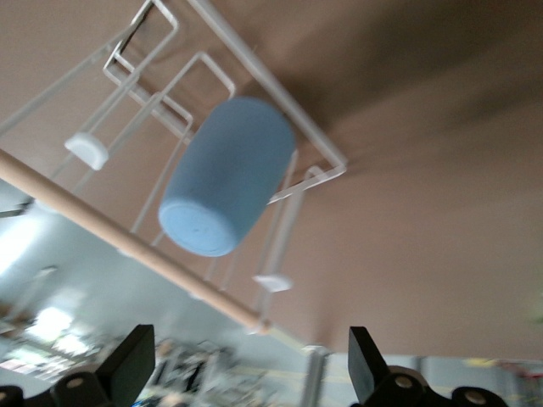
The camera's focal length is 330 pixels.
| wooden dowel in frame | Yes |
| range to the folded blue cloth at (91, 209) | Can't see any folded blue cloth |
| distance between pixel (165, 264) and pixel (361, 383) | 16 centimeters |
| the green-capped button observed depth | Not in the image |
